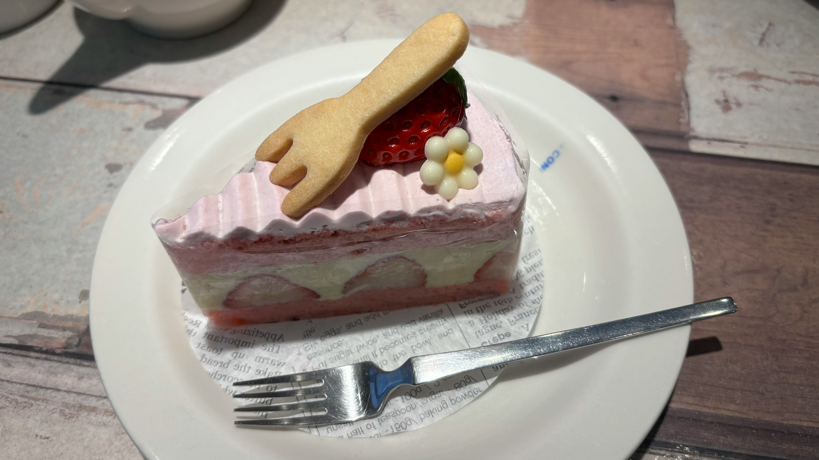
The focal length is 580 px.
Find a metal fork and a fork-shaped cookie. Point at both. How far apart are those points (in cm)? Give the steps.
Metal fork: at (377, 383), depth ≈ 16.7 cm
Fork-shaped cookie: at (357, 115), depth ≈ 15.0 cm
Difference across the image ≈ 7.4 cm
Depth difference = 16.7 - 15.0 = 1.7 cm
Total distance = sqrt(difference across the image^2 + depth difference^2) = sqrt(7.4^2 + 1.7^2) = 7.6 cm
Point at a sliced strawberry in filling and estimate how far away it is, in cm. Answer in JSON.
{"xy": [266, 292], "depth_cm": 17.9}
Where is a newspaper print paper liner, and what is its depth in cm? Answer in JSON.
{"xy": [376, 348], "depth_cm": 18.0}
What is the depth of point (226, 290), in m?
0.175
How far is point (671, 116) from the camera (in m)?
0.243
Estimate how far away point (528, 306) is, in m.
0.185
